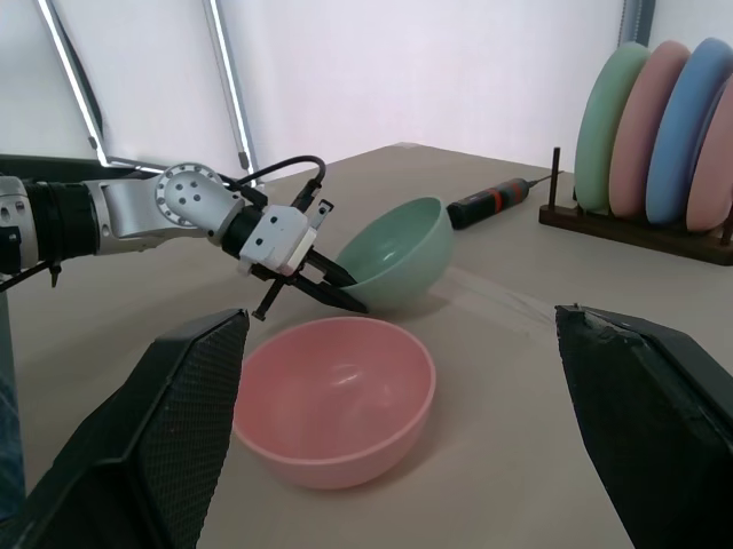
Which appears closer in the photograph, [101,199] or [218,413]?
[218,413]

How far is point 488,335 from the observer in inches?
15.23

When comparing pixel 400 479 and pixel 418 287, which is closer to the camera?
pixel 400 479

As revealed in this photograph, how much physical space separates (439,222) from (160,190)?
0.773ft

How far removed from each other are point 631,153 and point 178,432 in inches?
20.16

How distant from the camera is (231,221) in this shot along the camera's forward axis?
38.1 centimetres

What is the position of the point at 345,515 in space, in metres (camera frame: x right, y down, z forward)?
(-0.009, 0.138, 0.256)

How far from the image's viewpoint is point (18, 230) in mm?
321

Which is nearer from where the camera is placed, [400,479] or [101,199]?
[400,479]

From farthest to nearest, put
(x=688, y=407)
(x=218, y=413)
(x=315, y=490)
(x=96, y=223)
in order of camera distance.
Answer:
(x=96, y=223) → (x=315, y=490) → (x=218, y=413) → (x=688, y=407)

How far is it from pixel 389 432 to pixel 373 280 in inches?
5.01

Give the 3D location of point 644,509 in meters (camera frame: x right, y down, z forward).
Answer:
(0.044, 0.037, 0.069)

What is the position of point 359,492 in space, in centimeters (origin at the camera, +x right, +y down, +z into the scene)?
(-0.1, 13.0, 26.8)

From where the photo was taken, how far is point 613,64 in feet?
1.509

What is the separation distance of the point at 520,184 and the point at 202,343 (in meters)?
0.620

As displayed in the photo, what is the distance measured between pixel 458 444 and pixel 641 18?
35.48 inches

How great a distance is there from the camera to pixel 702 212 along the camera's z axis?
0.439 metres

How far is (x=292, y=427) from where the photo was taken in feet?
1.039

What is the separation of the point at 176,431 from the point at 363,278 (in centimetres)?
38.5

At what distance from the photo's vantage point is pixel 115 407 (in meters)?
0.063

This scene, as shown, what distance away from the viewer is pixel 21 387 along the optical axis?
14.72 inches

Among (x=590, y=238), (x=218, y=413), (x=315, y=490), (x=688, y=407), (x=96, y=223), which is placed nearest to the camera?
(x=688, y=407)

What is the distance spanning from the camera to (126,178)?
1.258ft
